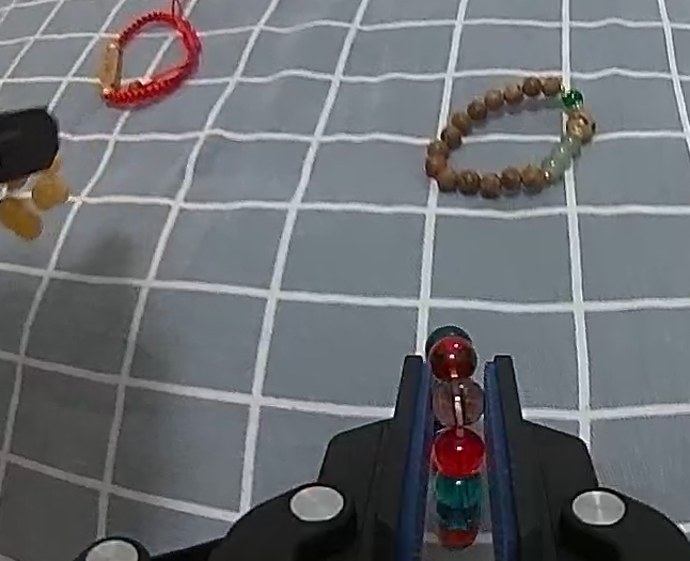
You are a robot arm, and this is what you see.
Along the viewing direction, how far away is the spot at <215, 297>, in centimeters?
22.6 centimeters
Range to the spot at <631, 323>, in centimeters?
19.5 centimeters
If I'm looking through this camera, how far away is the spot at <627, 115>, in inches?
9.4 inches
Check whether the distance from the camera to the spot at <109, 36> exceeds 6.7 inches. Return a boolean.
true
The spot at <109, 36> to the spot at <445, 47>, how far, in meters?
0.186 meters
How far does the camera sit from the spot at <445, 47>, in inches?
11.0 inches
